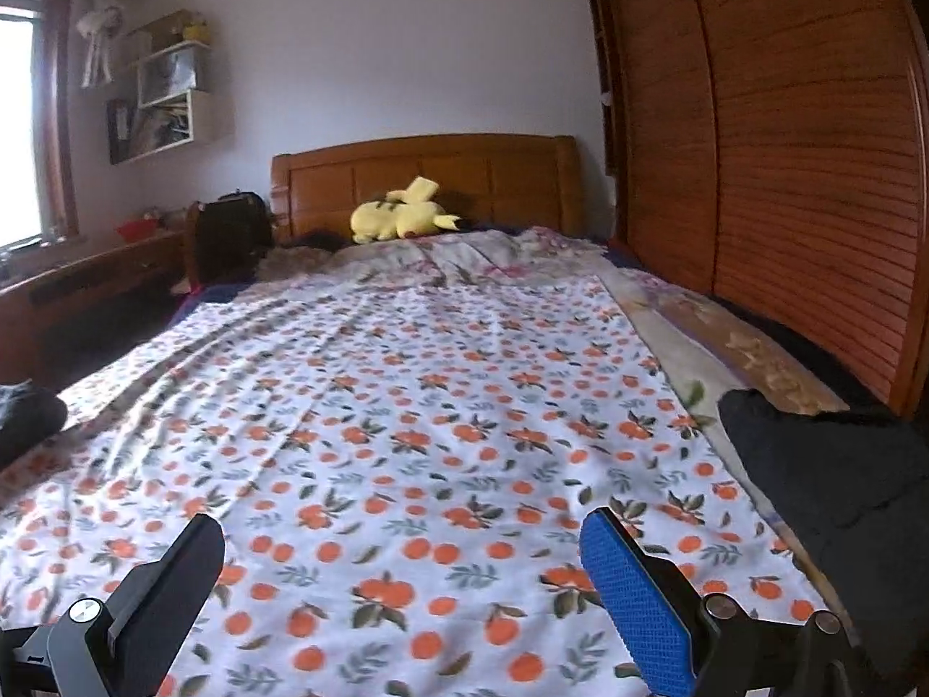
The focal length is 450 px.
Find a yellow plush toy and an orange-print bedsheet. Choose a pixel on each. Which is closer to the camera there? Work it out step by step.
Yellow plush toy: pixel (405, 212), depth ≈ 179.2 cm
Orange-print bedsheet: pixel (401, 432), depth ≈ 54.8 cm
Comparison: 54.8 < 179.2
Closer: orange-print bedsheet
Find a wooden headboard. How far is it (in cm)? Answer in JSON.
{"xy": [513, 180], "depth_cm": 185.0}
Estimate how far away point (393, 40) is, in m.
1.68
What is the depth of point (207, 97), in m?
1.79
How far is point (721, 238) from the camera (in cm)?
87.5
